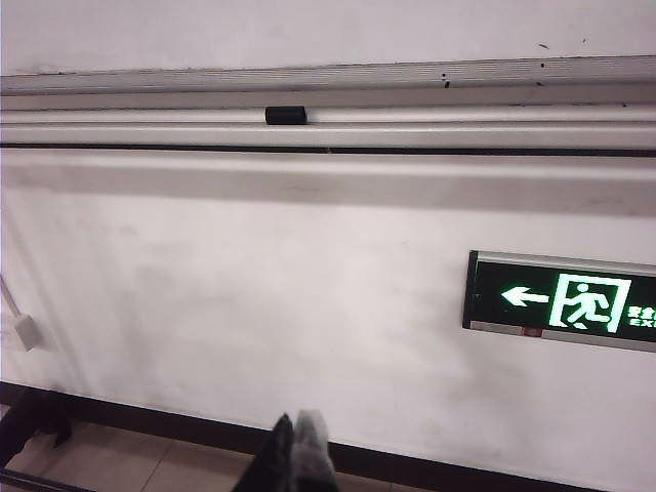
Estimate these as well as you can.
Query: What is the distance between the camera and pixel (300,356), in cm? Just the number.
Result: 103.9
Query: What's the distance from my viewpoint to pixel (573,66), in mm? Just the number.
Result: 341
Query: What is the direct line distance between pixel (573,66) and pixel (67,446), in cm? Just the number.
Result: 156.3
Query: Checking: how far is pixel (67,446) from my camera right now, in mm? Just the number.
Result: 1356
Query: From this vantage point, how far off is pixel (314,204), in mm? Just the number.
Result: 828
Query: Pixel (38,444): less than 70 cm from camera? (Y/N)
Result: N
